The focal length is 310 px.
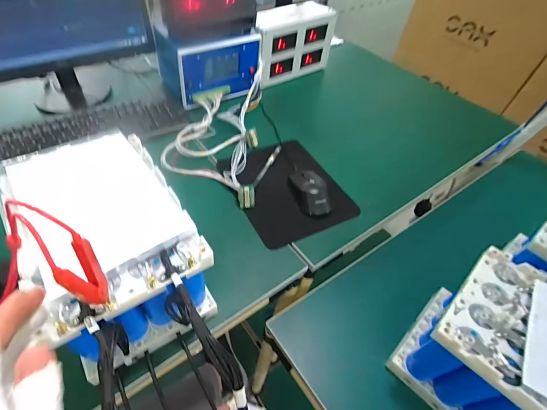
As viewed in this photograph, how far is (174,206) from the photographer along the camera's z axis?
1.197 feet

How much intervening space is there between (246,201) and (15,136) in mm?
494

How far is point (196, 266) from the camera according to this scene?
325 mm

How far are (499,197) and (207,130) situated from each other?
30.30 inches

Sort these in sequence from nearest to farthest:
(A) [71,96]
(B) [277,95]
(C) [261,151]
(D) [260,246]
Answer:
(D) [260,246] < (C) [261,151] < (A) [71,96] < (B) [277,95]

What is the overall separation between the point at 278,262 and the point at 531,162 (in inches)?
25.87

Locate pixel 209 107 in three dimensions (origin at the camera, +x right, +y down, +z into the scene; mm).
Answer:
(-153, -231, 727)

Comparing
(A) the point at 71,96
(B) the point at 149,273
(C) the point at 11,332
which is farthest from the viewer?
(A) the point at 71,96

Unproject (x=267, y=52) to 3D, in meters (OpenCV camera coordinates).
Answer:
(-0.019, -0.373, 0.768)

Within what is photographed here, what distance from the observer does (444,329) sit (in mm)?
384

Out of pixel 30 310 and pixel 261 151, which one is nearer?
pixel 30 310

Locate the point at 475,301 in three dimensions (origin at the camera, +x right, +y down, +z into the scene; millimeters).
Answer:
(251, 121, 423)

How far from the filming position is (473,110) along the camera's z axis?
2.836 ft

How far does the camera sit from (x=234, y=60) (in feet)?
2.386

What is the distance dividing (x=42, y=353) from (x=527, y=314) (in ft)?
1.650

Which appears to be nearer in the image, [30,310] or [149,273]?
[30,310]

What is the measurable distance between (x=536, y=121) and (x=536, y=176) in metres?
0.152

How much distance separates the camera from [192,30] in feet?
2.202

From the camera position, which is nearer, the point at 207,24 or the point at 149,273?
the point at 149,273

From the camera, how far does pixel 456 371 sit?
1.445 feet

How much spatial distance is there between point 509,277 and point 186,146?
22.84 inches

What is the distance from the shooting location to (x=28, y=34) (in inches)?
23.32

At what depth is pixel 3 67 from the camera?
1.973ft
